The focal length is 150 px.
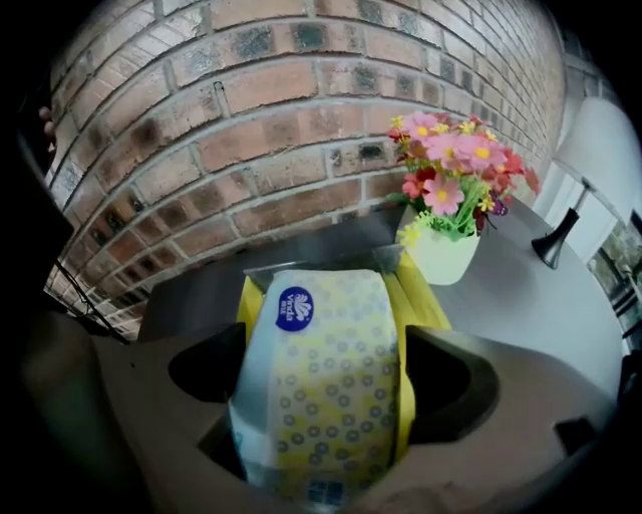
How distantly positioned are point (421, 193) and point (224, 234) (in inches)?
11.23

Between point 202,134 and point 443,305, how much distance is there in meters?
0.37

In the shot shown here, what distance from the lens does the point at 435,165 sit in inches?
3.41

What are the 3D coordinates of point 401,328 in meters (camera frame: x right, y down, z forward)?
(0.088, 0.083, 0.146)

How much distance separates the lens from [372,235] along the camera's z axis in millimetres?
261

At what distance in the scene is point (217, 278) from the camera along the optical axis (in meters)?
0.23

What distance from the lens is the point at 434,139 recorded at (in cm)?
7.2

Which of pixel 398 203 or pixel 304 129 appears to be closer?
pixel 304 129

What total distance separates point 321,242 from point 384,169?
181 millimetres

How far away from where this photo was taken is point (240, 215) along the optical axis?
0.23 metres

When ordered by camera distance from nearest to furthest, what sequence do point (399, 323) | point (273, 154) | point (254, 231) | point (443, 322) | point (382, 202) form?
point (443, 322), point (399, 323), point (273, 154), point (254, 231), point (382, 202)

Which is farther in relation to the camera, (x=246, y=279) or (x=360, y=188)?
(x=360, y=188)

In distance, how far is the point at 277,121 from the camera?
0.15 metres

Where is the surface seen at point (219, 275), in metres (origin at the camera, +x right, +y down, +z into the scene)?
(-0.183, 0.039, 0.239)

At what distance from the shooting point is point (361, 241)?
255 millimetres

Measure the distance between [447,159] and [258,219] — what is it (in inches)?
10.03

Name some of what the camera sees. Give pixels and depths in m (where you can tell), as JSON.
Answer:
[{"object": "tissue pack", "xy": [315, 372]}, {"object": "yellow box", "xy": [417, 297], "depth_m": 0.149}]

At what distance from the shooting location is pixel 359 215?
0.999ft
